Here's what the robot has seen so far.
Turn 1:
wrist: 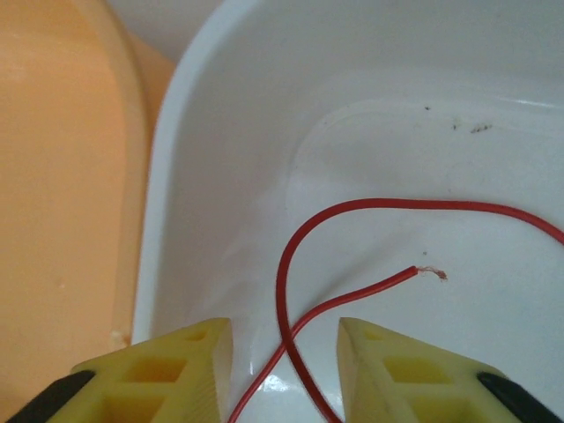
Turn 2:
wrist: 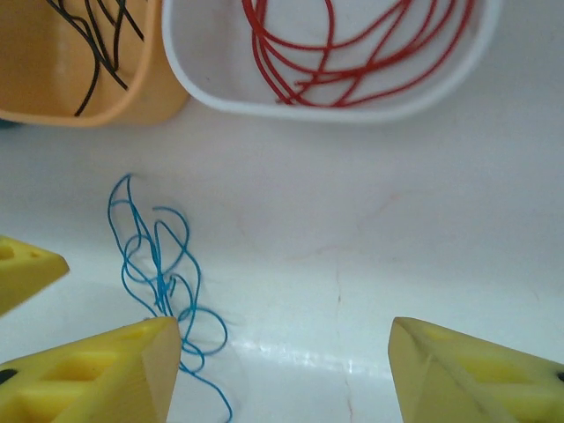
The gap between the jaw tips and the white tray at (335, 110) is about 10.8 centimeters.
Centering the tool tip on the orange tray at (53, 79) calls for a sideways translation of 19.3 centimeters to the left.
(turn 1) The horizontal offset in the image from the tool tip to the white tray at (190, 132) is 2.3 centimeters to the left.
